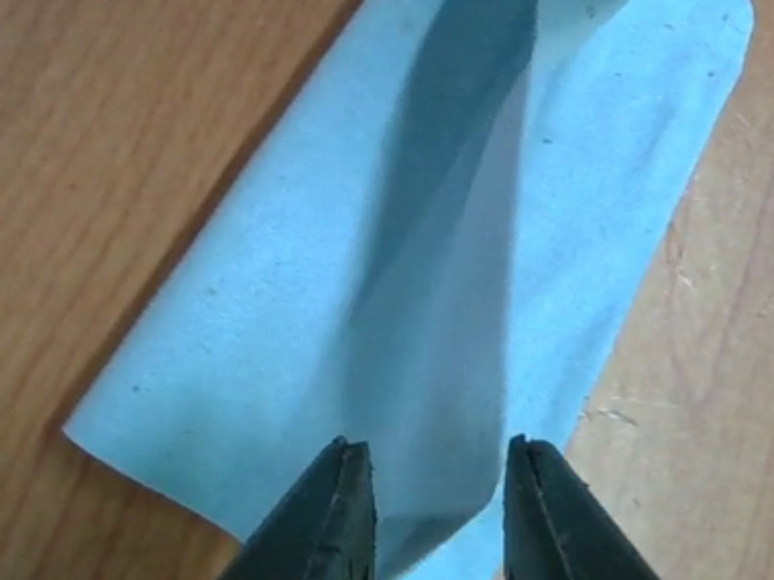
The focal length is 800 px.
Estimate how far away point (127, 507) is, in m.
0.115
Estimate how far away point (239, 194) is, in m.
0.129
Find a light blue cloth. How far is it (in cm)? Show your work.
Pixel: (414, 279)
Edge pixels: (286, 114), (614, 341)
Size in the image = √((614 - 286)² + (341 - 114)²) = 399 px
Physical size ≈ 6.8 cm
Depth = focal length × physical size / size in the image = 800 × 6.8 / 399 = 13.6 cm
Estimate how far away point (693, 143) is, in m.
0.152
